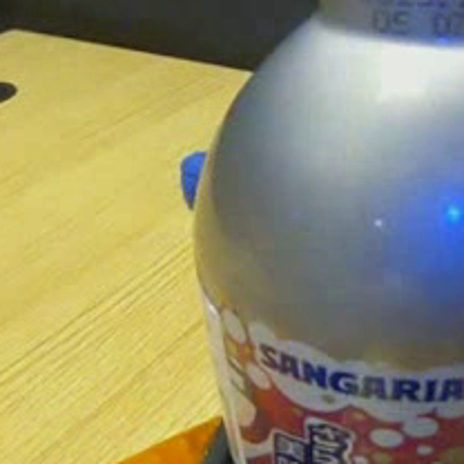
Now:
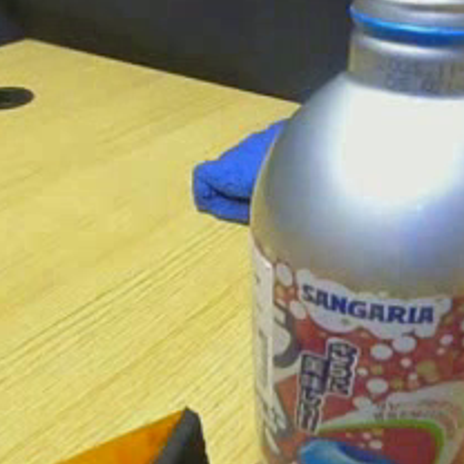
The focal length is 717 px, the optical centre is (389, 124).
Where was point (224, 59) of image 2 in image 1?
[217, 36]
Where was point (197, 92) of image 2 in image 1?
[190, 74]
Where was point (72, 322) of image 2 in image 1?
[53, 345]
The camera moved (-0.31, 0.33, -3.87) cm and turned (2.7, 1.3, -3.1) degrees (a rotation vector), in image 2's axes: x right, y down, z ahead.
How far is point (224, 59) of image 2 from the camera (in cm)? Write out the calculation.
Match in image 1: (217, 36)
Lens distortion: too large to triangulate
Estimated depth ~ 53.2 cm
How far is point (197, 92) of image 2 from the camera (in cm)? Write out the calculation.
Match in image 1: (190, 74)
Lens distortion: too large to triangulate
Estimated depth ~ 51.5 cm
